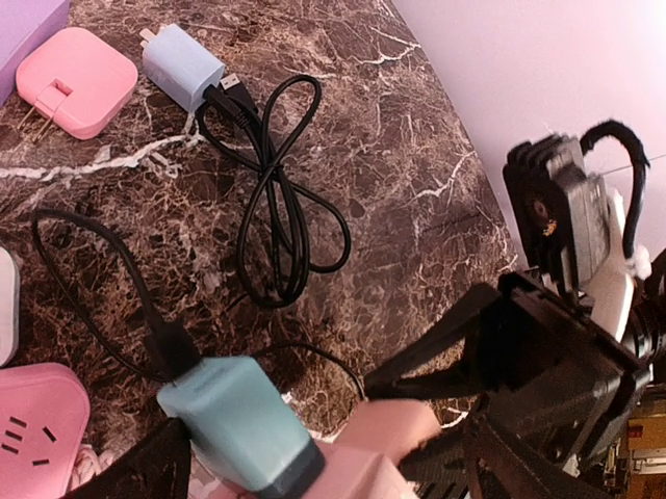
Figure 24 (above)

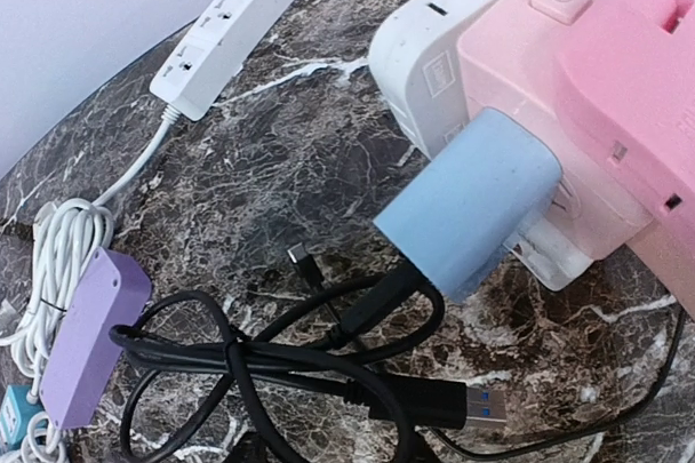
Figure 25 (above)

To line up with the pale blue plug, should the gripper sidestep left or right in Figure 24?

left

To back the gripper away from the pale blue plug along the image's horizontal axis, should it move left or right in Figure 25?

left

